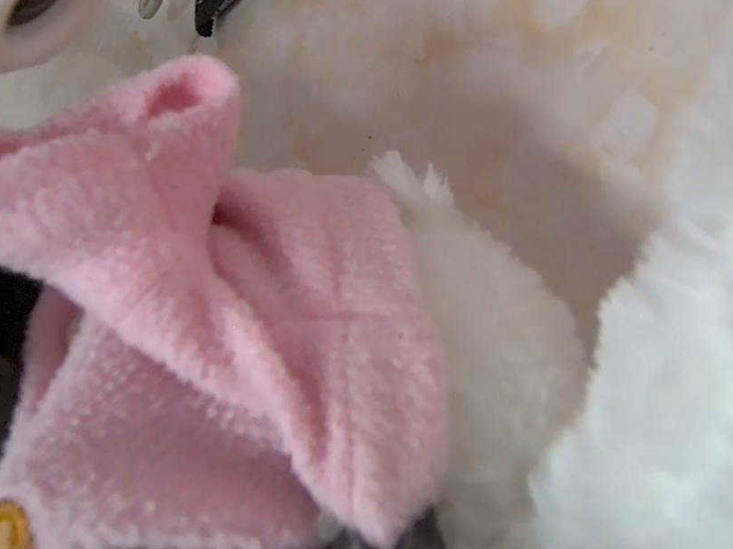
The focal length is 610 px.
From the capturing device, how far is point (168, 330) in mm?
87

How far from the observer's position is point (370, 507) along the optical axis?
84 mm

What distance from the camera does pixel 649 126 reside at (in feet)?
0.472

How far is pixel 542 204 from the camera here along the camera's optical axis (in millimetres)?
158

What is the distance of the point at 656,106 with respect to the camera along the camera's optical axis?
144 mm

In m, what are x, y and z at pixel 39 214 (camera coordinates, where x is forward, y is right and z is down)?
(0.082, -0.043, -0.008)

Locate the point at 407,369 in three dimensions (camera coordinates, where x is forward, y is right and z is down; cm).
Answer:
(9.3, 0.6, 1.2)

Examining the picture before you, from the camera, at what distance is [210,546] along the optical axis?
8.7cm

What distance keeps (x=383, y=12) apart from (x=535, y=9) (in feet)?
0.216

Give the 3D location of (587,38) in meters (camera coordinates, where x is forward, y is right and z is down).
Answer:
(0.161, 0.062, -0.063)

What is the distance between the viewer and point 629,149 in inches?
5.75

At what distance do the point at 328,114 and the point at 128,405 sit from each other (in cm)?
15.6

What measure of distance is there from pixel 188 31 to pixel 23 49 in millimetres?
240

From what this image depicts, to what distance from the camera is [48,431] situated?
85 millimetres

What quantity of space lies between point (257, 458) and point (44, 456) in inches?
1.06

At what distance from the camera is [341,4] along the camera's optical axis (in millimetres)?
236

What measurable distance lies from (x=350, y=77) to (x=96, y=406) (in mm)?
163
